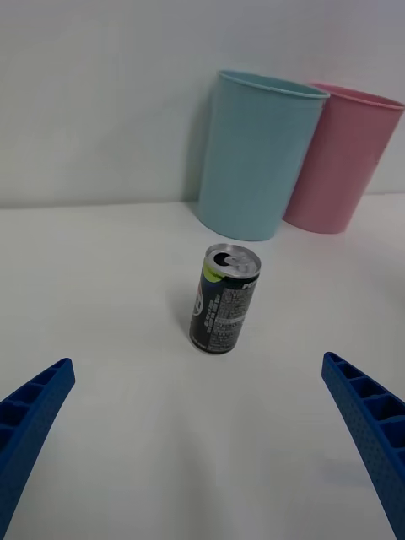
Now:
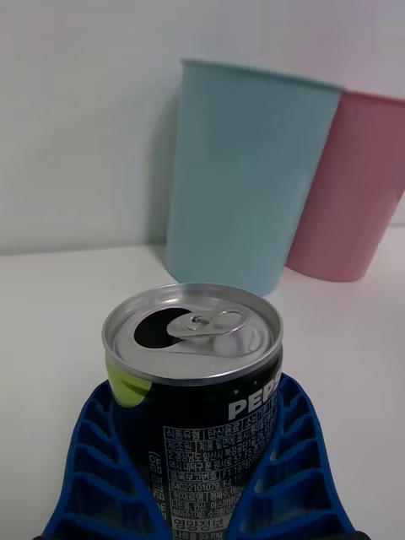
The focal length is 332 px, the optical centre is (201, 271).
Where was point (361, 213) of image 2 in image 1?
[341, 182]
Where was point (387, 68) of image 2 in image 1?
[377, 65]
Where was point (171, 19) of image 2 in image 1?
[210, 37]
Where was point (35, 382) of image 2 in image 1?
[127, 278]
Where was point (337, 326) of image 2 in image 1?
[316, 261]
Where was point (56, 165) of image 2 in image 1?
[125, 142]
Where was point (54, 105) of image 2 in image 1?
[127, 100]
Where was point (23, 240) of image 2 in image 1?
[98, 194]
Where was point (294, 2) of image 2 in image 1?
[302, 19]
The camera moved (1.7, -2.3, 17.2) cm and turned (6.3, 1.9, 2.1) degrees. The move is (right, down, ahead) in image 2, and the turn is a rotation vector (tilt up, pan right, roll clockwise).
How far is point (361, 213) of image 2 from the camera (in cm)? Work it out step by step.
Match in image 1: (341, 182)
Lens distortion: small
With the camera's turn undone = (341, 182) rotated by (-6.3, -1.9, -2.1) degrees = (323, 216)
Shift in x = 323 − 361 = -38 px
Pixels from centre = 323 − 201 = 122 px
Depth = (focal length × move right − pixels from centre × move ahead) ÷ shift = (332 × 1.7 − 122 × 17.2) ÷ (-38) = (564.4 − 2098.4) ÷ (-38) = -1534 ÷ (-38) = 40.4 cm
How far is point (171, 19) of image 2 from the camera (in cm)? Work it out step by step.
Match in image 1: (210, 37)
Lens distortion: small
With the camera's turn undone = (210, 37) rotated by (-6.3, -1.9, -2.1) degrees = (191, 88)
Shift in y = 88 − 19 = 69 px
Pixels from centre = 88 − 271 = -183 px
Depth = (focal length × move down − pixels from centre × move ahead) ÷ shift = (332 × (-2.3) − (-183) × 17.2) ÷ 69 = (-763.6 − (-3147.6)) ÷ 69 = 2384 ÷ 69 = 34.6 cm
